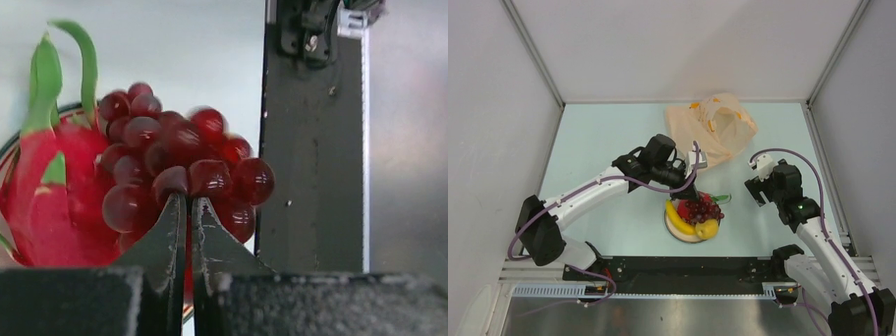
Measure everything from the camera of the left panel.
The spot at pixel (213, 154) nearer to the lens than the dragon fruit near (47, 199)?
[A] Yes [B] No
A

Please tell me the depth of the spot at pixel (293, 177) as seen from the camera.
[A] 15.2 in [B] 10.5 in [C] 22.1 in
A

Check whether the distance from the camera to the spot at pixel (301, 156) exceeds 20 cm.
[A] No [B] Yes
B

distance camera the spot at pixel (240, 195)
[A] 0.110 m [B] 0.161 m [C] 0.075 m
B

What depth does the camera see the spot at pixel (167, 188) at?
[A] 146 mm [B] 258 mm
A

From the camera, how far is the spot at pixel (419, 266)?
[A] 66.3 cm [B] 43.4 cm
B

